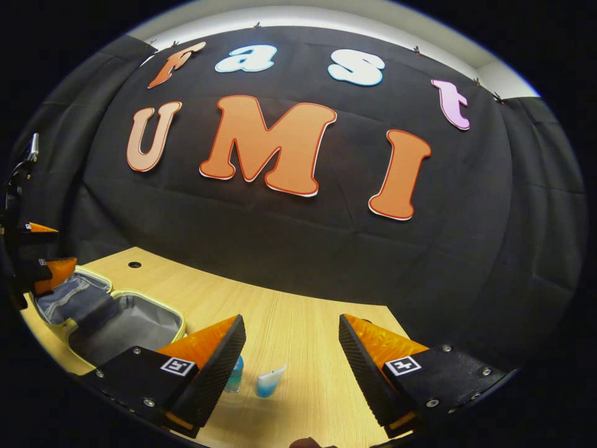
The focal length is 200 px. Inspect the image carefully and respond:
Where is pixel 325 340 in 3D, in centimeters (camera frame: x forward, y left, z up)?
(43.9, -7.3, -34.3)

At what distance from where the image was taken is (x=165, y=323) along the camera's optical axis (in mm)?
319

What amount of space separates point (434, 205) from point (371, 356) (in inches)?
23.86

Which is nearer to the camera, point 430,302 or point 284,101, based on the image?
point 284,101

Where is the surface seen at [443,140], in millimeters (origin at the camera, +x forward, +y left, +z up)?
(472, -477, 314)

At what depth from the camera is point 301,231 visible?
1.861 feet

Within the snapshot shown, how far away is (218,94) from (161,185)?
39.2 cm

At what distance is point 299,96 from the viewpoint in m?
0.481

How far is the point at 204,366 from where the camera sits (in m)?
0.065

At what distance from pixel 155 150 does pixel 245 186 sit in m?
0.380

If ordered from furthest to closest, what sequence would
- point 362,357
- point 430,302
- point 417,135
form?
point 430,302 > point 417,135 > point 362,357

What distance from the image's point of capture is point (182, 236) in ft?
1.963

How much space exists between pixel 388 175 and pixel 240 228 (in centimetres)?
46.3

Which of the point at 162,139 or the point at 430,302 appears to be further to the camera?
the point at 430,302

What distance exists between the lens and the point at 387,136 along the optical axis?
0.488 meters

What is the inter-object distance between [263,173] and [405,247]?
49.1 cm

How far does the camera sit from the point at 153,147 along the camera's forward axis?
1.684 ft

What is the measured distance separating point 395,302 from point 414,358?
68.2 cm

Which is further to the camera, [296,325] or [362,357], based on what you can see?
[296,325]

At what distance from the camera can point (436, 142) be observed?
477 mm

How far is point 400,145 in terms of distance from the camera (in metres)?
0.490

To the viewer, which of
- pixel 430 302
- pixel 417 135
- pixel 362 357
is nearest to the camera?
pixel 362 357

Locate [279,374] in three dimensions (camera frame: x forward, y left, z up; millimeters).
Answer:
(224, 27, -260)
